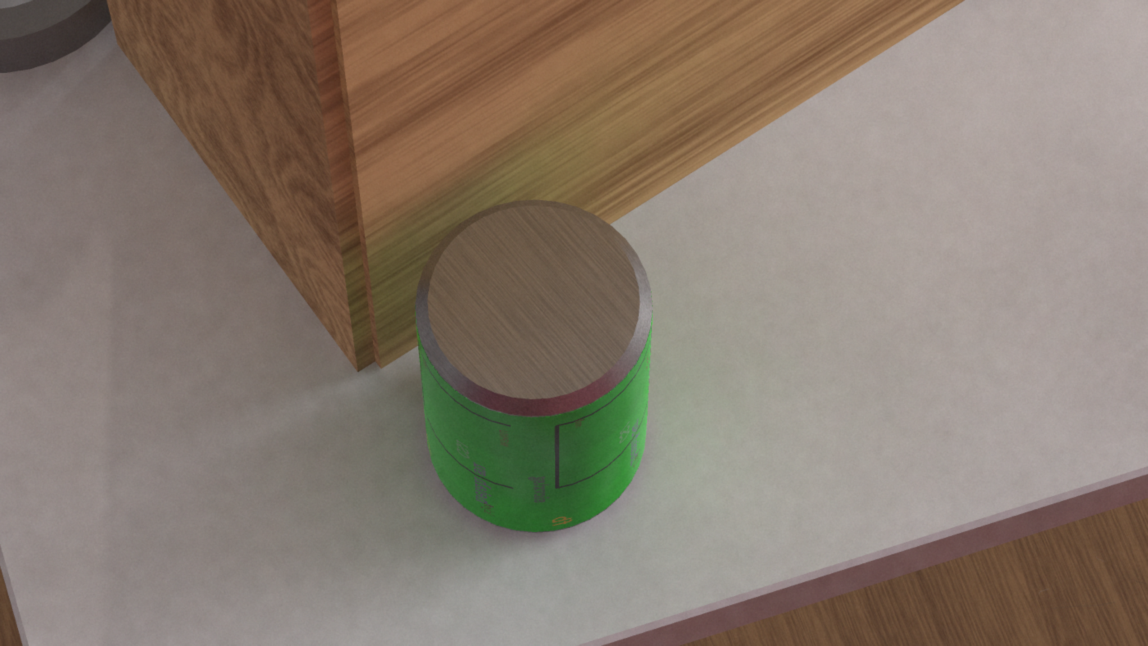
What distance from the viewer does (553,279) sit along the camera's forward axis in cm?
110.9

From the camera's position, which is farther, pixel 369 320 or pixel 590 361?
pixel 369 320

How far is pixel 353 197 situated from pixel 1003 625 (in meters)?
0.976

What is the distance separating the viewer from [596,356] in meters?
1.099

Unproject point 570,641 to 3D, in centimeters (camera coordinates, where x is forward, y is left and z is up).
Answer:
(117.7, 0.1, -10.5)

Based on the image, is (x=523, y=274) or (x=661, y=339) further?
(x=661, y=339)

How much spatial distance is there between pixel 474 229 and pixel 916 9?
220mm

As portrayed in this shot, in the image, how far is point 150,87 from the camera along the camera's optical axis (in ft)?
4.126

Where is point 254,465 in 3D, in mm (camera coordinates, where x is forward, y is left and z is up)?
(1202, 108, -48)

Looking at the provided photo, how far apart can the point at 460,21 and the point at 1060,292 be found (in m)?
0.287

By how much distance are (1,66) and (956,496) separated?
36.8cm

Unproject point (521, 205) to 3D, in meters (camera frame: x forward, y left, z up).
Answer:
(1.120, 0.017, 0.037)

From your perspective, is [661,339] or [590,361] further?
[661,339]

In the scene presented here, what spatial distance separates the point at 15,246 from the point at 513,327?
221mm

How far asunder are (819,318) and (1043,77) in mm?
124

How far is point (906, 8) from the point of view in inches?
49.07

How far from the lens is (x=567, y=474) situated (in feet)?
3.751

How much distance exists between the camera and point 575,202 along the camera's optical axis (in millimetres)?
1203

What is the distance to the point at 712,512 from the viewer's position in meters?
1.195

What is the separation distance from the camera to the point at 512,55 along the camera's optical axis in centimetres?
107.9

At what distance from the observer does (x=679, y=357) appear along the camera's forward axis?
3.997 ft
